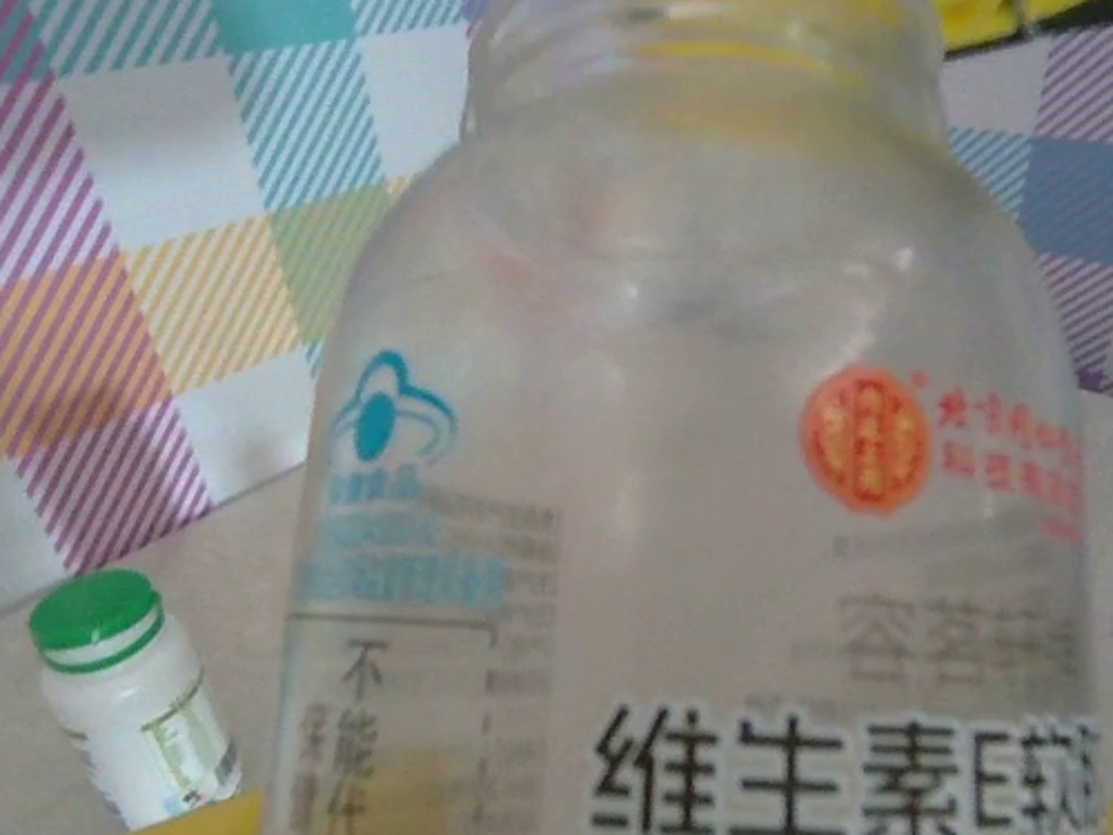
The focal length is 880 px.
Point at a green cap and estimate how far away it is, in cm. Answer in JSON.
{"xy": [96, 617], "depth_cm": 30.2}
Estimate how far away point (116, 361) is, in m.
0.483
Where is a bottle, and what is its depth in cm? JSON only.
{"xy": [686, 662], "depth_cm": 4.9}
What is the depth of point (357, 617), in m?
0.054
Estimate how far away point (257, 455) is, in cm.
56.5
